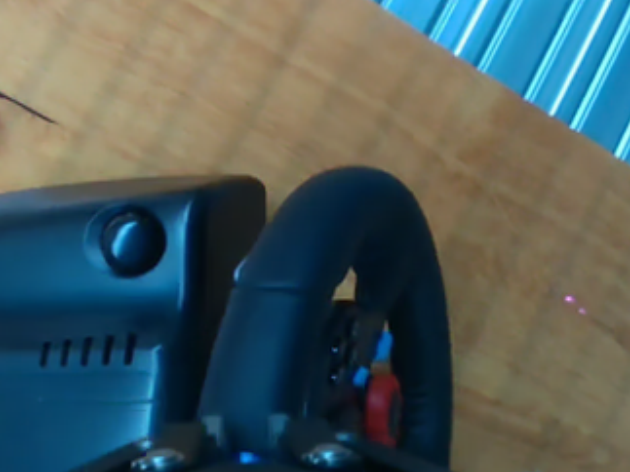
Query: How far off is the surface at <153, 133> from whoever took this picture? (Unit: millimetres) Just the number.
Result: 515
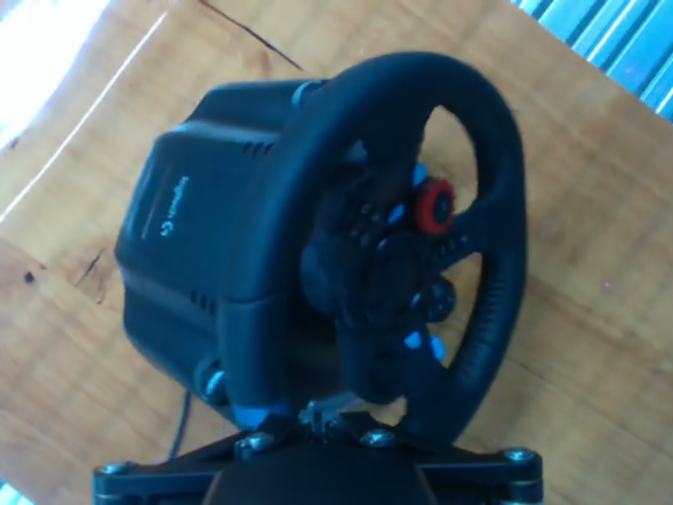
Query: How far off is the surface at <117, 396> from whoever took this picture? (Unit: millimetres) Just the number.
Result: 537
